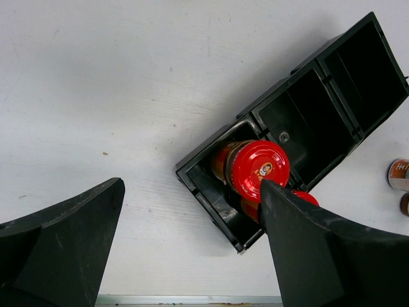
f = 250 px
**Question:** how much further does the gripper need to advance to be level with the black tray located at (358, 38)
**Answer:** 31 centimetres or so.

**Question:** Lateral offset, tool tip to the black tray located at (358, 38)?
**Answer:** Estimate: 25 centimetres to the right.

